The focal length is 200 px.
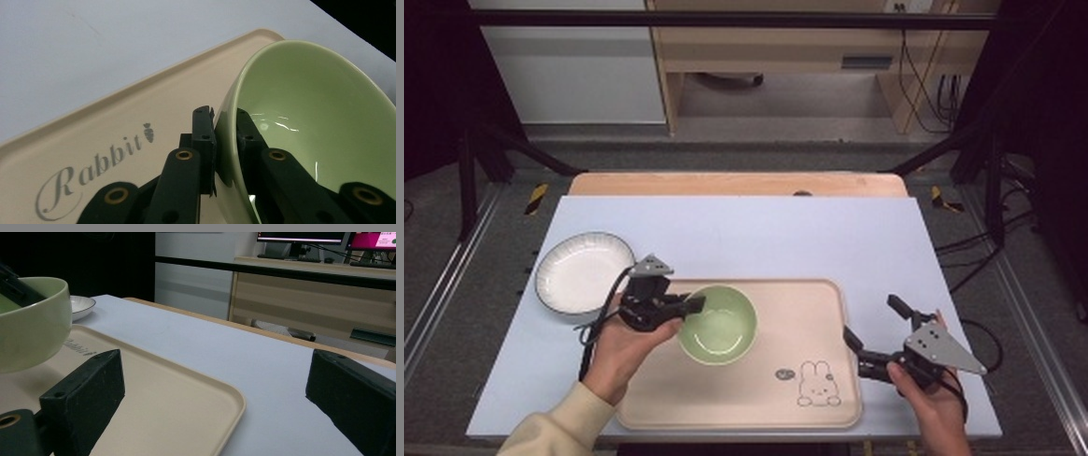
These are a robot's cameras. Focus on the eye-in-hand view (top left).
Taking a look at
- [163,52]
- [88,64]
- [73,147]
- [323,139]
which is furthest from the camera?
[163,52]

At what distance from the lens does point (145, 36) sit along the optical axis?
0.25 metres

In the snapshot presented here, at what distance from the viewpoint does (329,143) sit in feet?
0.41

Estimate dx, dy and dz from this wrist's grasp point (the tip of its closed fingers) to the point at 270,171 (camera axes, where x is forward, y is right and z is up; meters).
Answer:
(-0.054, 0.011, -0.011)

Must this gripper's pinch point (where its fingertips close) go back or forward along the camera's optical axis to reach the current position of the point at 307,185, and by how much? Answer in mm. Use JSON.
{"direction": "back", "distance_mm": 59}

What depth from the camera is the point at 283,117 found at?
0.14 metres

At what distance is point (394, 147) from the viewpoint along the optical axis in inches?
3.86

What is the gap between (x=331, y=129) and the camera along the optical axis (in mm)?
126

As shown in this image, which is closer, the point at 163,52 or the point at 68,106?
the point at 68,106

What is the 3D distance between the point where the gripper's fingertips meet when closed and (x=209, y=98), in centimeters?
11.5

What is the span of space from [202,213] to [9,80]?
0.679 ft

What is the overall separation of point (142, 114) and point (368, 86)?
6.64 inches

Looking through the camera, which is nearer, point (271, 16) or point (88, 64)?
point (88, 64)

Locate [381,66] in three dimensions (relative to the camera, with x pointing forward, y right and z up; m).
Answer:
(0.365, 0.335, 0.082)

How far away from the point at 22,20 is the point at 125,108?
0.15 m

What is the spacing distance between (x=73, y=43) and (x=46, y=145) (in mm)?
120

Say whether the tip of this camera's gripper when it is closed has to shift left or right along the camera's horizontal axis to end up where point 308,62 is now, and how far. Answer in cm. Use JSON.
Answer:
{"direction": "right", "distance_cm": 5.0}

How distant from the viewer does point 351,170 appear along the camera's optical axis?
11.0 cm

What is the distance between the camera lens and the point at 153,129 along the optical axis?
19.0 cm

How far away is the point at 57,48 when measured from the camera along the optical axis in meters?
0.21

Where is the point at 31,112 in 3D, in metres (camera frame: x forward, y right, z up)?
(0.171, -0.141, -0.001)

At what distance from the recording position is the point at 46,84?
18.7 centimetres

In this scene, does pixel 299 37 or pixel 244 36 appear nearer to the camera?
pixel 244 36

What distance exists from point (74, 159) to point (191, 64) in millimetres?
152

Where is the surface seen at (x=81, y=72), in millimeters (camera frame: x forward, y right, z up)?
(203, -117, 40)

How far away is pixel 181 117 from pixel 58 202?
0.12m

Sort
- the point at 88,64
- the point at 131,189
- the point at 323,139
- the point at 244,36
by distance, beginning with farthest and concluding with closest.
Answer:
the point at 244,36 → the point at 88,64 → the point at 323,139 → the point at 131,189
